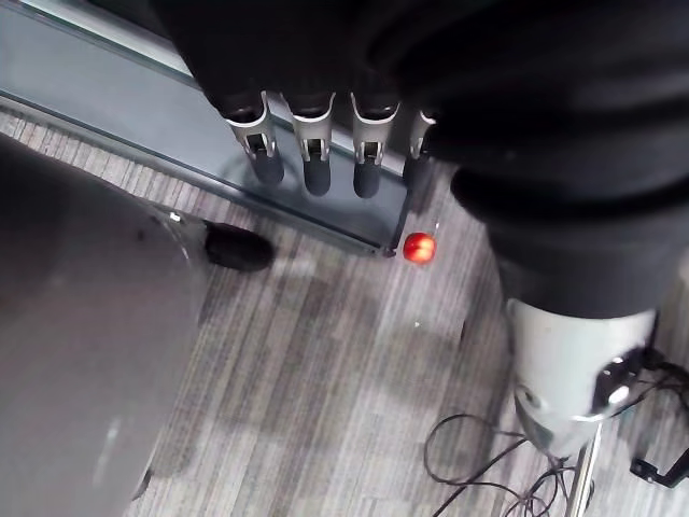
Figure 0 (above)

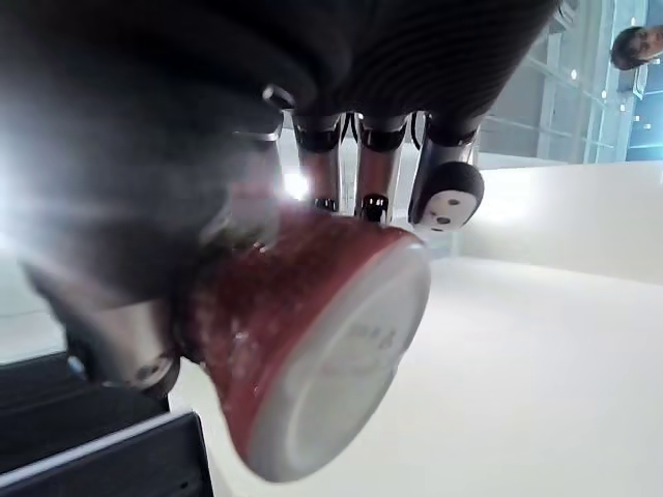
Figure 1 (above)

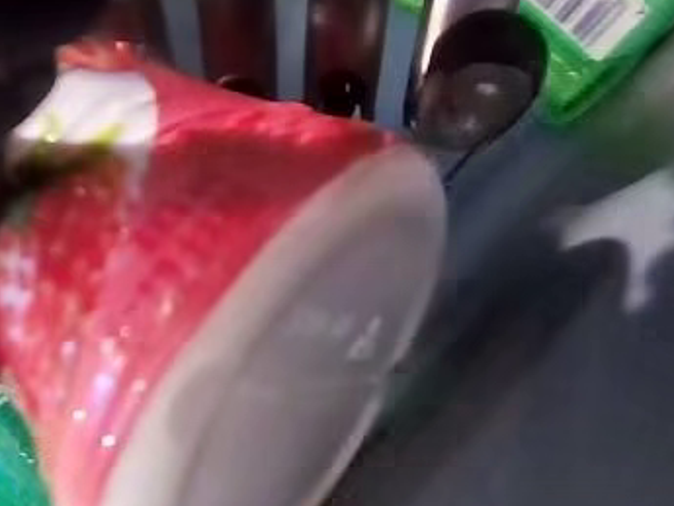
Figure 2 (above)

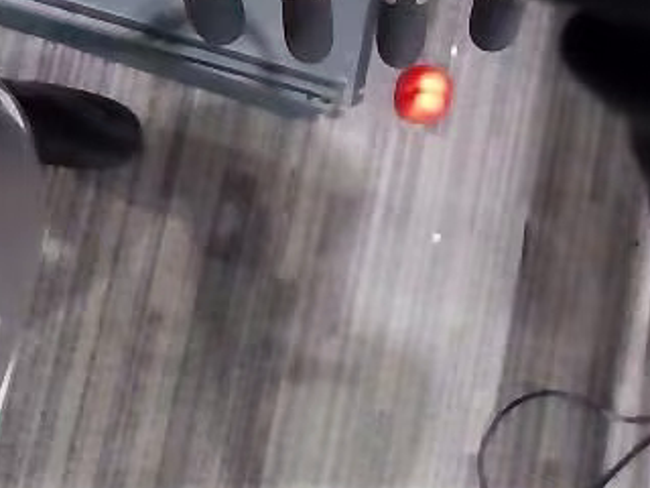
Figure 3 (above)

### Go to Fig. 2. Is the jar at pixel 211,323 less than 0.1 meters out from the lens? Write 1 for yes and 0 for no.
1

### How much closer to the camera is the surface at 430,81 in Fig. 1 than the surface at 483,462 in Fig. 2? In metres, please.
0.05

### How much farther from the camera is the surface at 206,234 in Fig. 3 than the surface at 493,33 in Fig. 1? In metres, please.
0.54

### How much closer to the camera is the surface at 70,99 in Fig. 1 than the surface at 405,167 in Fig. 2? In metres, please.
0.03

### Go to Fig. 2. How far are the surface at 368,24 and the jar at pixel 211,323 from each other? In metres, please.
0.08

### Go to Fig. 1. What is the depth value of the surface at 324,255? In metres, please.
0.07

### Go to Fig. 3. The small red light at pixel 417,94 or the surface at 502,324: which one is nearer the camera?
small red light at pixel 417,94

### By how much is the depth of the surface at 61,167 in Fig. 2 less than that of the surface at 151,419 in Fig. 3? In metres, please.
0.53

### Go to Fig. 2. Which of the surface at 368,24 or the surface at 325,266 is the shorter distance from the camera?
surface at 325,266

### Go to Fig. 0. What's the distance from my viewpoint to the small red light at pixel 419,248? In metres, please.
0.62

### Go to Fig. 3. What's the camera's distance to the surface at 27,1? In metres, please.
0.42

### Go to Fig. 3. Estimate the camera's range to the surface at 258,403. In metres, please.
0.63

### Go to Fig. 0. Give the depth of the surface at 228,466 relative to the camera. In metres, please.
0.55

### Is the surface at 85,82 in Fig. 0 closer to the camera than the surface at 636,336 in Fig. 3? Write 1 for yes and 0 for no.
1

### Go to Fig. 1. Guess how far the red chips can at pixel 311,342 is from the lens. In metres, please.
0.06

